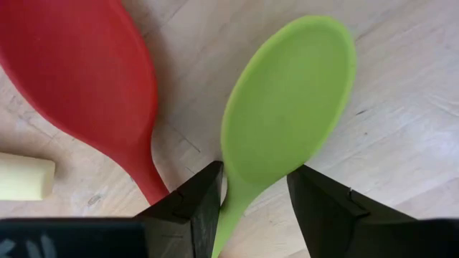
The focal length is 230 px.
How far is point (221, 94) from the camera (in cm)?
8.8
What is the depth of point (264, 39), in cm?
7.8
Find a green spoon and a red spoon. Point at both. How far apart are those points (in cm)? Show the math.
Green spoon: at (287, 100), depth ≈ 8.2 cm
Red spoon: at (85, 79), depth ≈ 8.7 cm
Gap in the image plane ≈ 7.6 cm
Depth gap = 8.7 - 8.2 = 0.5 cm
Distance = √(gap in the image plane² + depth gap²) = √(7.6² + 0.5²) = 7.6 cm
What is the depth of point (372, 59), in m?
0.078
